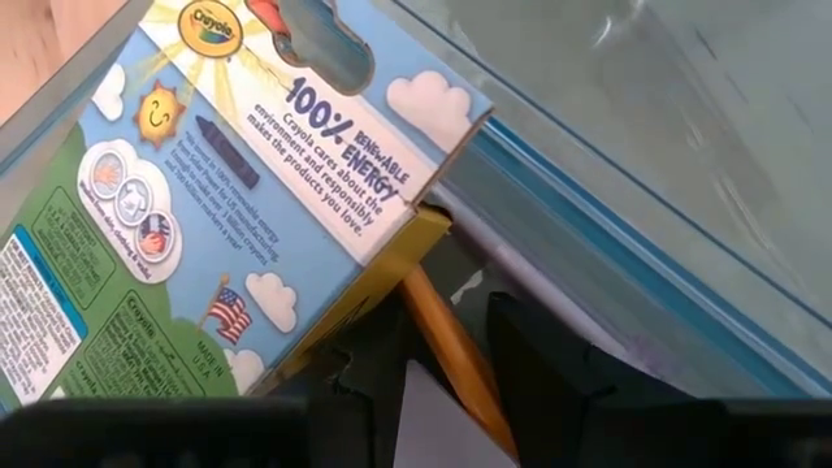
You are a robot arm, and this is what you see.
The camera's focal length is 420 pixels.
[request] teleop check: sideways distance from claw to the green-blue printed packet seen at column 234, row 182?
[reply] 4 centimeters to the left
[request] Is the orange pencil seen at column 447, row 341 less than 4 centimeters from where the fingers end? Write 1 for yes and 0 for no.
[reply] 1
